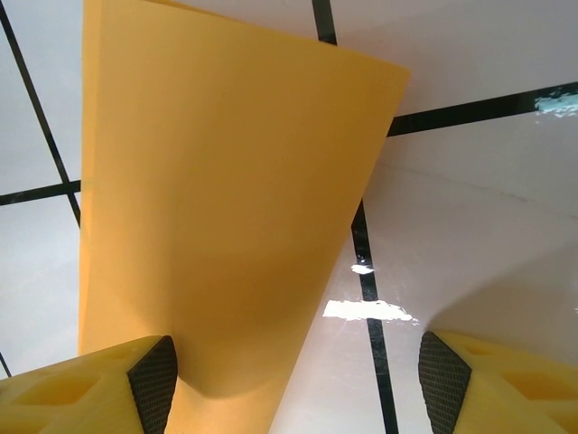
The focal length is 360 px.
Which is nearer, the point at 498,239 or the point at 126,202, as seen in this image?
the point at 498,239

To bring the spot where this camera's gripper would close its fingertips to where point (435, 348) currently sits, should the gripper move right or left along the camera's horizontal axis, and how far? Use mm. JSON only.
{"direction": "right", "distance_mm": 32}

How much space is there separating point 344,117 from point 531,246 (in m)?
0.05

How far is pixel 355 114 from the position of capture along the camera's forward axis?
0.08 m

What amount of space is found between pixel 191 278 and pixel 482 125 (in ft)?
0.29

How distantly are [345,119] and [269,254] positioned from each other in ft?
0.14

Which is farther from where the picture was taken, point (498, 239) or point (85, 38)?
point (85, 38)

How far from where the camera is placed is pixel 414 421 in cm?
10.2

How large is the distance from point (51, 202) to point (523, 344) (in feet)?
0.51

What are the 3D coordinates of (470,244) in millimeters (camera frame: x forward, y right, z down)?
(80, 41, 5)

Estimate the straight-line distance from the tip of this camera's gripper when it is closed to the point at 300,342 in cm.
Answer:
1.5

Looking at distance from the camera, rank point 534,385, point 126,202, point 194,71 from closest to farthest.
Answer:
point 534,385, point 194,71, point 126,202

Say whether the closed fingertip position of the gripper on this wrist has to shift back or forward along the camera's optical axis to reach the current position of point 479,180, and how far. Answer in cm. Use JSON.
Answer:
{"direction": "back", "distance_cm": 1.7}

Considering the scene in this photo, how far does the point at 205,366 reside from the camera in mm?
121

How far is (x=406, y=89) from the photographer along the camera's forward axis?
75 millimetres

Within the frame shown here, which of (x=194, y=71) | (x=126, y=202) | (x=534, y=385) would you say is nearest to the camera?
(x=534, y=385)

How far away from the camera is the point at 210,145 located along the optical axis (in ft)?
0.31

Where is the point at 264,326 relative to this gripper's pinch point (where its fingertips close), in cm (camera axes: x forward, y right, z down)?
(1.6, -1.0, -0.2)

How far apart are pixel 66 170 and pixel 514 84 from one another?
13.2 cm

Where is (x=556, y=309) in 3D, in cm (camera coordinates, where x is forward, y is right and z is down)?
(7.8, 5.9, 2.0)

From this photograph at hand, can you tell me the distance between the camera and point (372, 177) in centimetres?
8.4

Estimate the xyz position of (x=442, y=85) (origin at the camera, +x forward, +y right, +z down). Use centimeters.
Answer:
(7.3, 3.1, -2.8)

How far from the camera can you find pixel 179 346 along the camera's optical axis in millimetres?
123

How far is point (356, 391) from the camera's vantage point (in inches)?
4.17

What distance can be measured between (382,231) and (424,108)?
0.03 metres

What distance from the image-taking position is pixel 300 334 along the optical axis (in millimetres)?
106

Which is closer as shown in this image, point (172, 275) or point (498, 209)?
point (498, 209)
